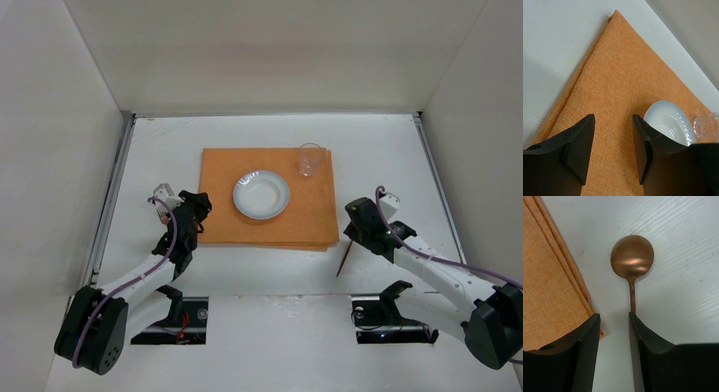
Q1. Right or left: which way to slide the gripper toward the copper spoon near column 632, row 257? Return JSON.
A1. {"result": "right"}

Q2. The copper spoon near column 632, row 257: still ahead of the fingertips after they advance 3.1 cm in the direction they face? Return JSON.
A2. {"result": true}

